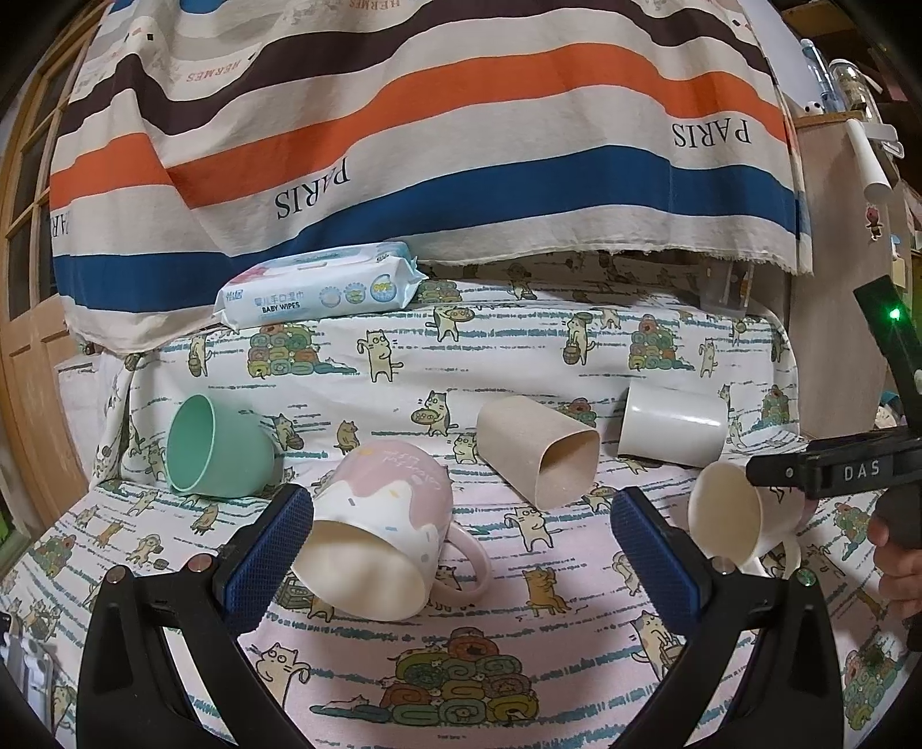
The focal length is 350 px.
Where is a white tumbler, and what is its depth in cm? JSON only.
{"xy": [670, 424], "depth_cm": 29.7}
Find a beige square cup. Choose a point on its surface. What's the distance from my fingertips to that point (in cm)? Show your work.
Where the fingertips would meet: at (458, 477), depth ≈ 13.1 cm
Beige square cup: at (538, 453), depth ≈ 25.2 cm
Ahead = object depth − fingertip depth = 25.2 − 13.1 = 12.1 cm
Right of the fingertips ≈ 5.8 cm
Down from the fingertips ≈ 1.5 cm
Distance = √(ahead² + right² + down²) = √(12.1² + 5.8² + 1.5²) = 13.5 cm
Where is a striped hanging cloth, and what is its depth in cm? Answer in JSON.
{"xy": [433, 127], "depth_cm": 30.6}
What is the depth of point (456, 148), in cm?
31.6
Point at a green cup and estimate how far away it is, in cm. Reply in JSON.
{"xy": [217, 447], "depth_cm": 23.6}
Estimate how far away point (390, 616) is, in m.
0.166
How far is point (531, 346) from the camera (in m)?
0.340
